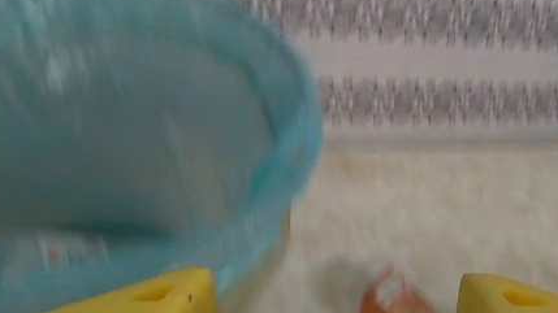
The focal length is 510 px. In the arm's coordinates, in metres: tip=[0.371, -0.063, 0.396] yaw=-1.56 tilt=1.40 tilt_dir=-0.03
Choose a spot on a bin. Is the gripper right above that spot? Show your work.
Bin: pixel (284, 131)
Going straight down, the gripper lands: below the image
Offset right in the image ≈ -0.005 m
Offset up in the image ≈ 0.158 m
Image right, in the arm's axes = (cos(yaw), sin(yaw)) = (cos(-1.56), sin(-1.56)) = (0.011, -1.000)
Image up, in the arm's axes = (-sin(yaw), cos(yaw)) = (1.000, 0.011)
Move = offset right × image right + offset up × image up = -0.005 × (0.011, -1.000) + 0.158 × (1.000, 0.011) = (0.158, 0.007) m
Target = tip + move = (0.371, -0.063) + (0.158, 0.007) = (0.529, -0.056) m
Distance to move = √(0.158² + 0.007²) = 0.158 m
Lined up (within 0.02 m)? 0.158 ≥ 0.02, so no
